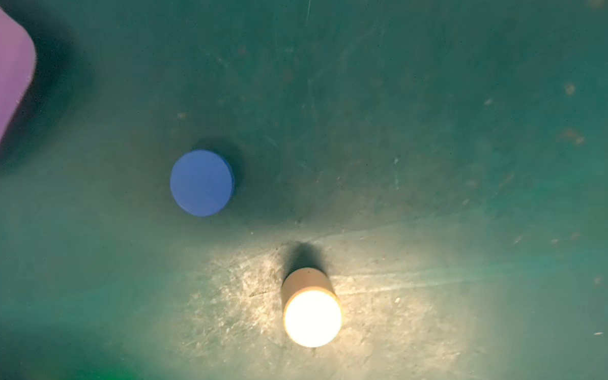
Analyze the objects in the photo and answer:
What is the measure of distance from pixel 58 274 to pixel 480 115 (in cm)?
23.8

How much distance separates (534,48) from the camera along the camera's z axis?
0.18 meters

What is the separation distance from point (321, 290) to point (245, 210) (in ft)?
0.18

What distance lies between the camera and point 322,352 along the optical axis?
0.19 metres

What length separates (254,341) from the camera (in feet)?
0.62

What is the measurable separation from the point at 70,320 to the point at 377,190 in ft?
0.59

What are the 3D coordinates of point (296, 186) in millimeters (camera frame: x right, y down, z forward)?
(-5, 0, 181)

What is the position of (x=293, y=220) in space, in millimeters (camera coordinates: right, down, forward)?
(-6, 17, 183)

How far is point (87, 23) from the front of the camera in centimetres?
16.4

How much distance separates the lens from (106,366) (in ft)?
0.60

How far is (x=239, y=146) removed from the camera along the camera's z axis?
176mm

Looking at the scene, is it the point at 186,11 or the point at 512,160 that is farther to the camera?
the point at 512,160

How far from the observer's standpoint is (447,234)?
0.19 m

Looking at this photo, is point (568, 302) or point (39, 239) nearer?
point (39, 239)

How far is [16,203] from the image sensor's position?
16.9cm

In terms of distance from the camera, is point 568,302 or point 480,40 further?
point 568,302

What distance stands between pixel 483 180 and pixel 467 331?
8.3 centimetres

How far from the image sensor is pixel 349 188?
7.25 inches

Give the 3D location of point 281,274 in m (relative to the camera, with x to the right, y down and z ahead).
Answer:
(-0.013, 0.045, 0.186)

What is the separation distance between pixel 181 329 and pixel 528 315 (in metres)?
0.20

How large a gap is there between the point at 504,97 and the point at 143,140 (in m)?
0.19
